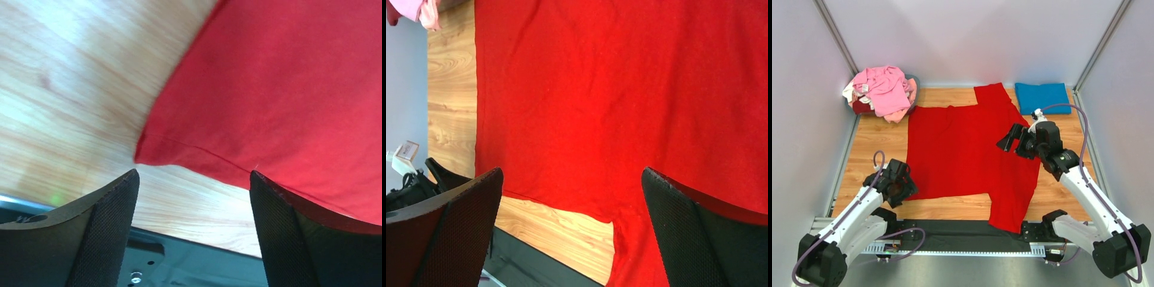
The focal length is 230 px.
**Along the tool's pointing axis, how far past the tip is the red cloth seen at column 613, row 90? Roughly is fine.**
187 mm more.

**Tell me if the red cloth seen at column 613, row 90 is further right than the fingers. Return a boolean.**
True

